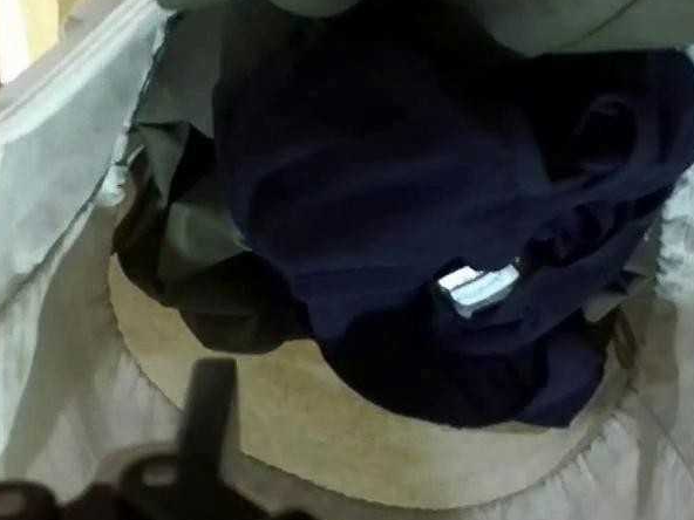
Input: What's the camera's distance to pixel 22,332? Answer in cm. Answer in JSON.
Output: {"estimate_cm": 29.8}
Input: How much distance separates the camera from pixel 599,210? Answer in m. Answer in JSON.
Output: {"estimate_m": 0.374}
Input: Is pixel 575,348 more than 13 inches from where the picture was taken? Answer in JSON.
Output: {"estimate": true}
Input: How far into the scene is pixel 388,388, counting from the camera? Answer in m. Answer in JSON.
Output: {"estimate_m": 0.491}
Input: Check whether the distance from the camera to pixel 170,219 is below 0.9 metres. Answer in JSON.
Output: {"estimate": true}
